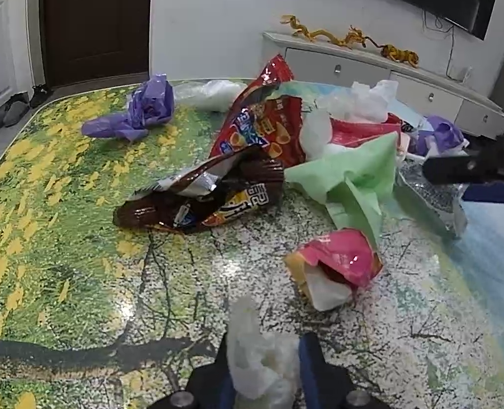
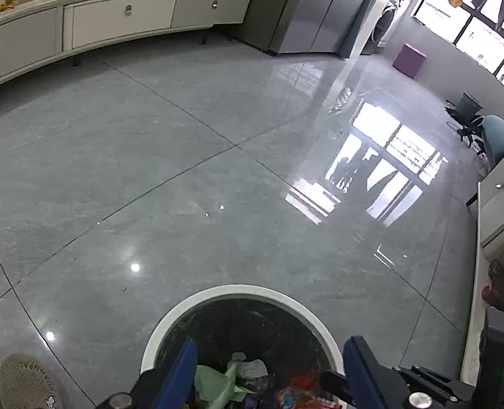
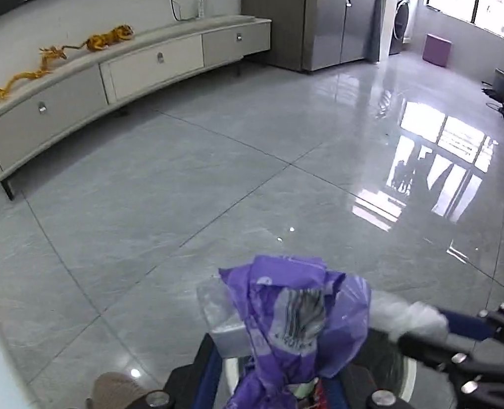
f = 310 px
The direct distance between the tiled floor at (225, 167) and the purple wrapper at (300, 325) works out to 103.4 cm.
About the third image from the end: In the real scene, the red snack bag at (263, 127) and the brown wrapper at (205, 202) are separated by 8.4 cm, point to point.
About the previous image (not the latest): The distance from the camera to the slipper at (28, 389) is 33.0 cm.
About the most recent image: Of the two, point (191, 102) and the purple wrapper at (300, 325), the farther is point (191, 102).
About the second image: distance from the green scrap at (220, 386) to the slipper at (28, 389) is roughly 33.9 cm
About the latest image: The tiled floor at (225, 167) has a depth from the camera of 110.4 cm.
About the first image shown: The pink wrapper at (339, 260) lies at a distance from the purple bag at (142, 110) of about 22.5 cm.
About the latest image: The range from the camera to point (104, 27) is 130.1 cm.
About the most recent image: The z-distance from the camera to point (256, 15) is 187.9 cm.
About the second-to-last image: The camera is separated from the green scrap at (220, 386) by 39.6 cm.
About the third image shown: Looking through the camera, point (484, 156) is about 128.8 cm away.
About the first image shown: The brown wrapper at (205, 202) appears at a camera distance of 17.2 cm.
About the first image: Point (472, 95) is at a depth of 154.8 cm.
